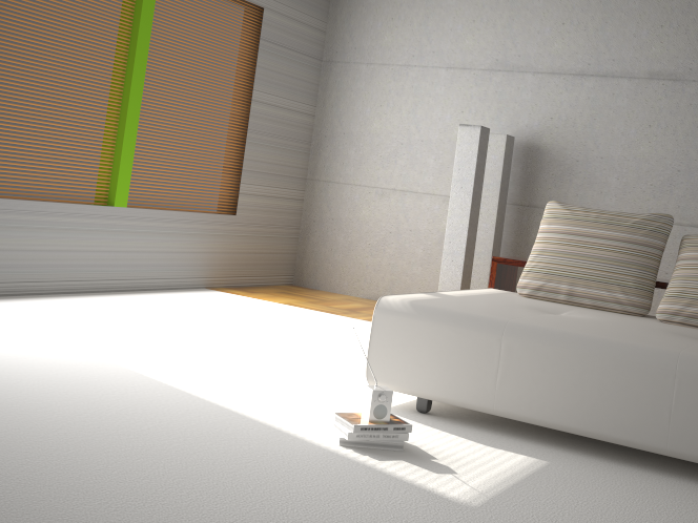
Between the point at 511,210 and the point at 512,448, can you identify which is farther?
the point at 511,210

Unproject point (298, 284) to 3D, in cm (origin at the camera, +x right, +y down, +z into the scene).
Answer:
(-51, 22, 955)

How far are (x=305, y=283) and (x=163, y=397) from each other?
529 cm

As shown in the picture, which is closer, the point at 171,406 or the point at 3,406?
the point at 3,406

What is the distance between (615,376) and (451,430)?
78 centimetres

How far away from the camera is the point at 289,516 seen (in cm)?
293

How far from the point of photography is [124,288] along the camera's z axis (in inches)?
296

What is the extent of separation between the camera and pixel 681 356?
151 inches

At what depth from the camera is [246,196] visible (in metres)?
8.69

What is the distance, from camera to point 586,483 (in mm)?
3649

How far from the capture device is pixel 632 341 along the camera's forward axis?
400 cm

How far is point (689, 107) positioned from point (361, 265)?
11.3ft

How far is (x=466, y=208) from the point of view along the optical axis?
7.58 metres

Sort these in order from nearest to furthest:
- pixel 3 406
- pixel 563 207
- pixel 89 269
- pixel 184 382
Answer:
pixel 3 406, pixel 184 382, pixel 563 207, pixel 89 269

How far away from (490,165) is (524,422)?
12.8ft

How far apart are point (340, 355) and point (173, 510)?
9.81 feet

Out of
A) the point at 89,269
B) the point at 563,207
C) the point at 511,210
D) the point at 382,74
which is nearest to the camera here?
the point at 563,207

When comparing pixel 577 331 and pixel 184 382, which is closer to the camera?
pixel 577 331

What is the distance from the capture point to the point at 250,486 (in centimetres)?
317

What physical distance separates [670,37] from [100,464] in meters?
6.24

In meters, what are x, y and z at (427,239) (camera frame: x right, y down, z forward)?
(0.74, -0.21, 8.81)

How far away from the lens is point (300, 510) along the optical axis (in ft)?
9.81

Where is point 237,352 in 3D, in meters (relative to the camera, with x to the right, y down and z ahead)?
(-0.64, 0.52, 5.52)
